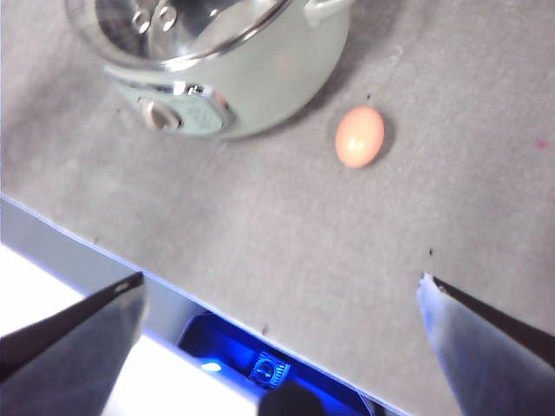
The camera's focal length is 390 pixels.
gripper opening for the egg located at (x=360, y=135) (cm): 4.4
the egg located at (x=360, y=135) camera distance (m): 0.346
